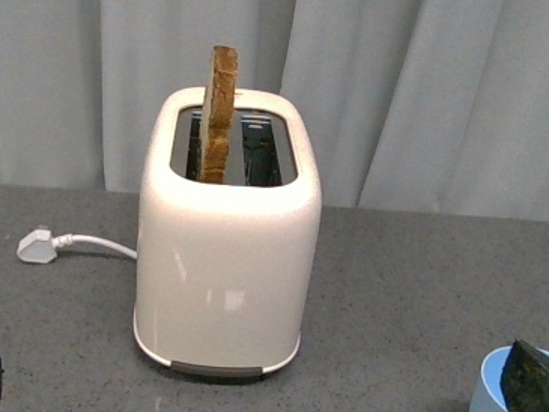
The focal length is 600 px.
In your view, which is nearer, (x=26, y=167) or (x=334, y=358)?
(x=334, y=358)

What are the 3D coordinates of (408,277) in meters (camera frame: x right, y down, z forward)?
(0.134, 0.074, 0.632)

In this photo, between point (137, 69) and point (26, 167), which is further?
point (26, 167)

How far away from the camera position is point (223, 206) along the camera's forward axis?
0.392 meters

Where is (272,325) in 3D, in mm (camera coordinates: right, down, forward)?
(-2, 88, 442)

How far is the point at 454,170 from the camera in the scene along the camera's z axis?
2.399ft

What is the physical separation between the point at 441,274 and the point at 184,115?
321 millimetres

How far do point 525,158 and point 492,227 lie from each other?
86 mm

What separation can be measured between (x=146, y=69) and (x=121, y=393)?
0.358 metres

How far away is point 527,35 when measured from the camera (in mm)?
659

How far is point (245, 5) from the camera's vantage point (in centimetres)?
62.5

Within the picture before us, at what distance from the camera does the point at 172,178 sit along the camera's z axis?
401 millimetres

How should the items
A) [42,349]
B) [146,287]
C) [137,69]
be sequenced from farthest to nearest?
[137,69] > [42,349] > [146,287]

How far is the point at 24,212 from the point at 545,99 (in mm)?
580

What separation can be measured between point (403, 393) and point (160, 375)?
19.4cm

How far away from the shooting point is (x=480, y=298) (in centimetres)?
61.7

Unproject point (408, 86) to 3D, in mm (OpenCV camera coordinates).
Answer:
(136, -123, 658)

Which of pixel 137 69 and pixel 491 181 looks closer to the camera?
pixel 137 69

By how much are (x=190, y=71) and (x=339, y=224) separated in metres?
0.241

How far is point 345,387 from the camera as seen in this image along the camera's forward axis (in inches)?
18.97

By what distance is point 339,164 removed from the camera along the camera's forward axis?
720mm

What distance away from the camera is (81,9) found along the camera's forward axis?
624 mm

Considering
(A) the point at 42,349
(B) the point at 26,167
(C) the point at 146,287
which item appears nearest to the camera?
(C) the point at 146,287
